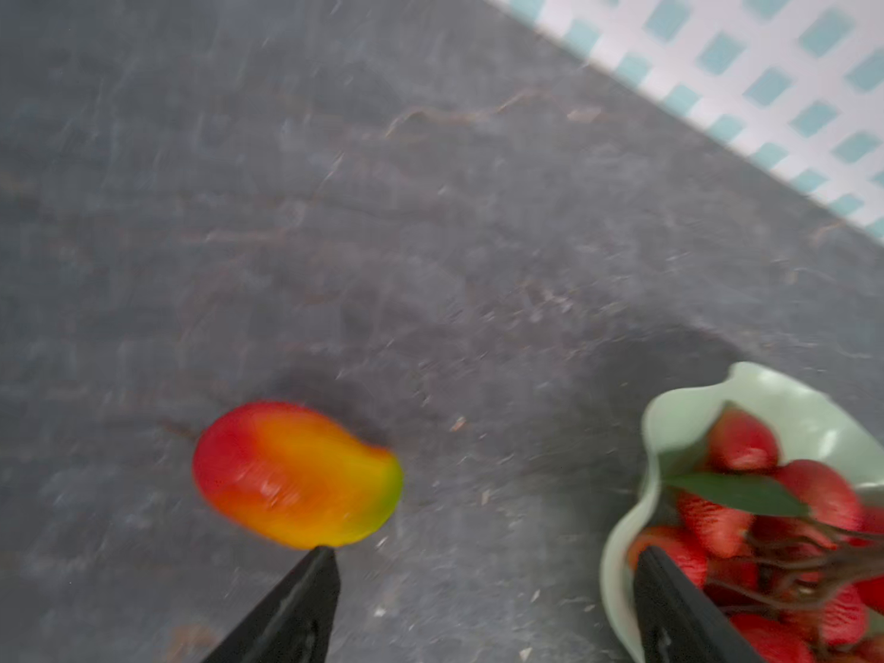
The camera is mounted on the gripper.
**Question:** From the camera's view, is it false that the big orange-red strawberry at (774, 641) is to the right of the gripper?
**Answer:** no

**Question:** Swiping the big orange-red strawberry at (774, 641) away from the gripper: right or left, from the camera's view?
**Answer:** right

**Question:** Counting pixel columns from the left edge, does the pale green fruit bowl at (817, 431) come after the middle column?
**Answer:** yes

